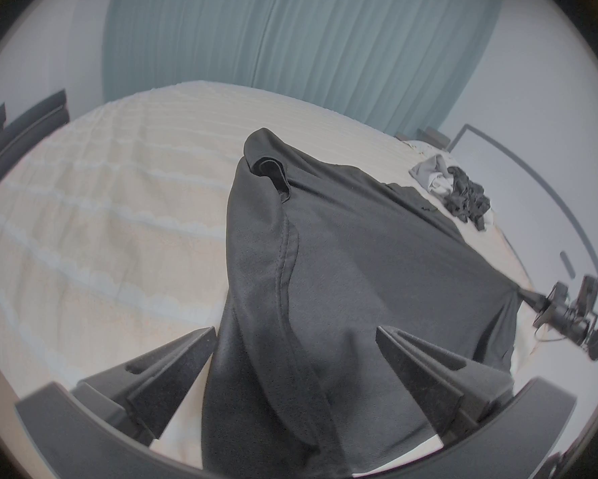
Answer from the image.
- Distance of pixel (300, 301) from the lens, in meters?
- The camera is 0.127 meters from pixel (300, 301).
- In terms of distance to the camera, which is greater: pixel (358, 110) or pixel (372, 264)?
- Pixel (358, 110) sits farther back.
- Please tell me the depth of pixel (213, 378) as seen from the camera. I need it in meters.
- Somewhere near 0.078 meters.
- Could you estimate how far pixel (285, 310) is from the camera, in meters?
- 0.118 meters, roughly.
- Please tell me the depth of pixel (322, 112) as seen from the camera. I need it in meters.
- Depth: 0.799 meters.
- What's the camera's distance to pixel (189, 291), in meters?
- Maybe 0.111 meters.
